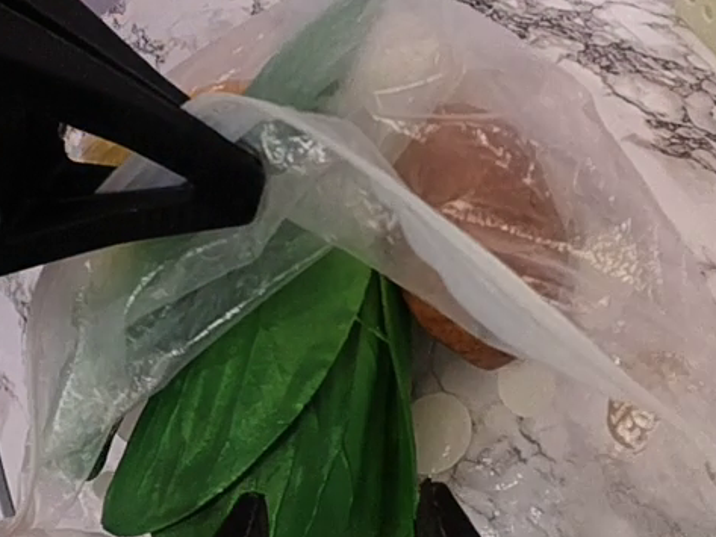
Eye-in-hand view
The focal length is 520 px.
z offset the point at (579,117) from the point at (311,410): 7.6 cm.
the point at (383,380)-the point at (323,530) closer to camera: The point at (323,530).
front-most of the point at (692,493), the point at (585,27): The point at (692,493).
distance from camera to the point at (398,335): 15.9 cm.
